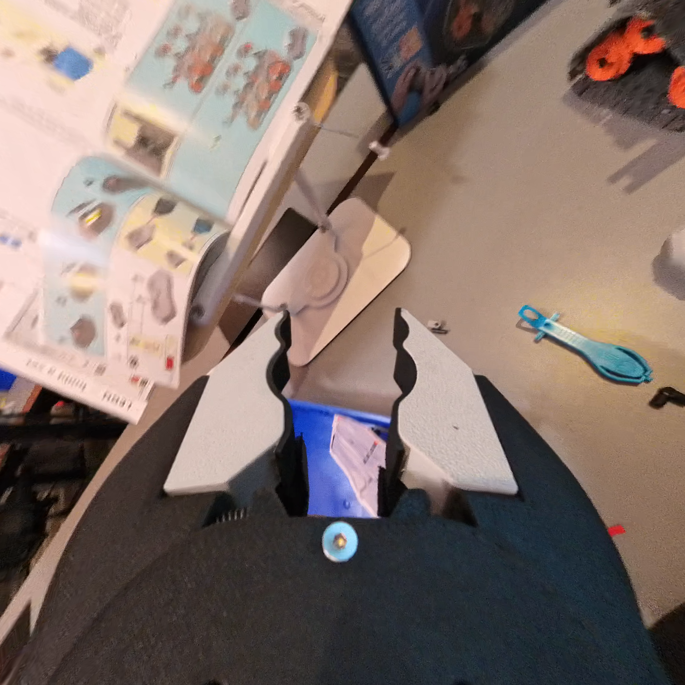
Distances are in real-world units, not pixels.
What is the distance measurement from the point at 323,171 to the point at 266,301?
0.782ft

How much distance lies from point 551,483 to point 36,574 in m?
1.295

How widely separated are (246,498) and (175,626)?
0.026 meters

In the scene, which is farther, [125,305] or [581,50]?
[581,50]

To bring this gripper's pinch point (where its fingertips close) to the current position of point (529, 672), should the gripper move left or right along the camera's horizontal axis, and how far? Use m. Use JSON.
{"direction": "right", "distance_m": 0.024}

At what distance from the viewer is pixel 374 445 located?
26.7 centimetres

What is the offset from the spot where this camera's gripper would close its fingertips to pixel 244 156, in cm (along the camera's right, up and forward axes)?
(-8.4, 14.4, 9.5)

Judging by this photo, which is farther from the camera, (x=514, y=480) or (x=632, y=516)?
(x=632, y=516)

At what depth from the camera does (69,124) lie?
9.41 inches

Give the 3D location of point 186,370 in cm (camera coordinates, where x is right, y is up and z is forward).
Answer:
(-31.0, -5.6, 57.1)

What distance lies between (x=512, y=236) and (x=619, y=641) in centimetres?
32.5

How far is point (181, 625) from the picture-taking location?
0.041m

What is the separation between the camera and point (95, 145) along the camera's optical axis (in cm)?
24.2

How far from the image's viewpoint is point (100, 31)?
23.3 cm

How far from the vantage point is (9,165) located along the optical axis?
238mm

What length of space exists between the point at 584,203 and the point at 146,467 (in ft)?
1.219

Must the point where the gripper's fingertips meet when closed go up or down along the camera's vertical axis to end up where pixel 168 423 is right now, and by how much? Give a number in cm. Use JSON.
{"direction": "down", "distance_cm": 3.7}

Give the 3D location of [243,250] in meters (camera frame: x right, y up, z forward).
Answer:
(-0.090, 0.084, 0.262)

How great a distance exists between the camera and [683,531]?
19.3 cm

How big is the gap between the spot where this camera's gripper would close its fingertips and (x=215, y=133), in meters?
0.214

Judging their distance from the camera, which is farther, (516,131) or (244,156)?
(516,131)

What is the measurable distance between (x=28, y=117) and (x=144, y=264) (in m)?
0.161

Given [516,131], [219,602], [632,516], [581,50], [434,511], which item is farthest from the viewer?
[516,131]

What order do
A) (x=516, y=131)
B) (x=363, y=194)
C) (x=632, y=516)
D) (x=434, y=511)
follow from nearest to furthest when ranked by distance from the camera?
1. (x=434, y=511)
2. (x=632, y=516)
3. (x=516, y=131)
4. (x=363, y=194)

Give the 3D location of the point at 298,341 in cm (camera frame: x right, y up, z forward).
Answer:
(-6.5, 0.2, 42.1)

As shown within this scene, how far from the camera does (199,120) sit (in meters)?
0.241

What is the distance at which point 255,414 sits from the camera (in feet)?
0.257
